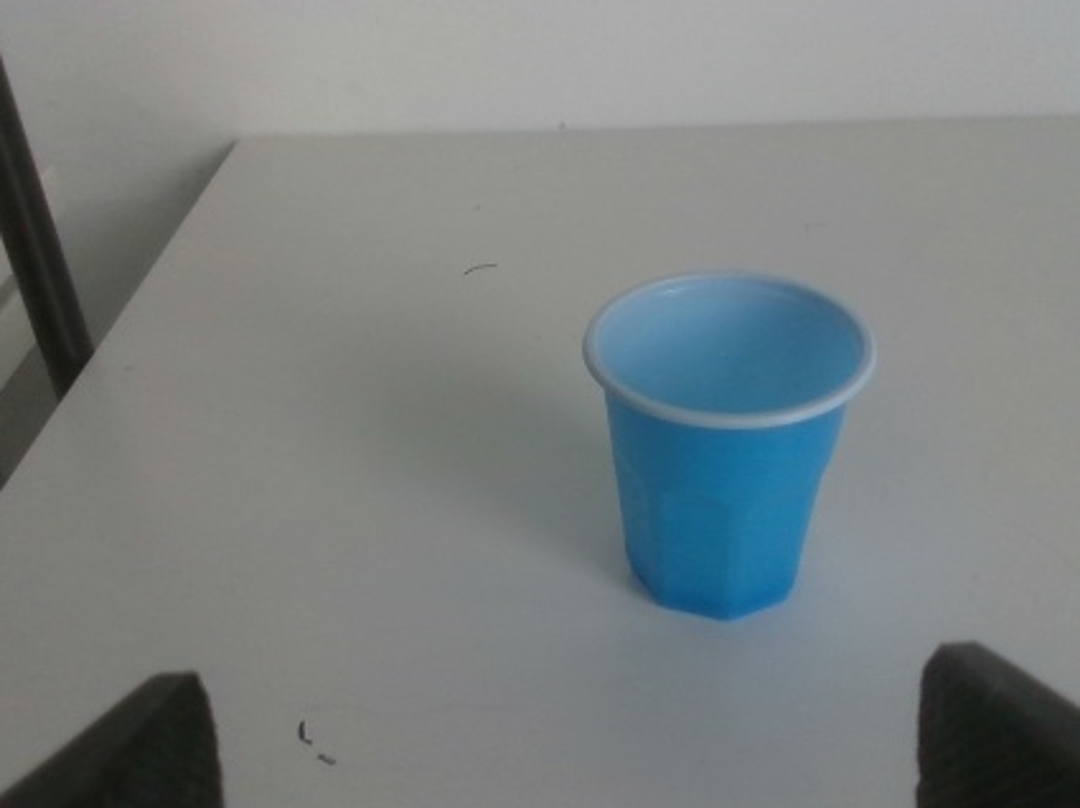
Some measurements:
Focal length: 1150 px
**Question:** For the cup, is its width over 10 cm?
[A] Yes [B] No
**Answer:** [B] No

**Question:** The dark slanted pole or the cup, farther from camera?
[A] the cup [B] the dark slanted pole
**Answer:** [B] the dark slanted pole

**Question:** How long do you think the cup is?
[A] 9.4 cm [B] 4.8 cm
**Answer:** [A] 9.4 cm

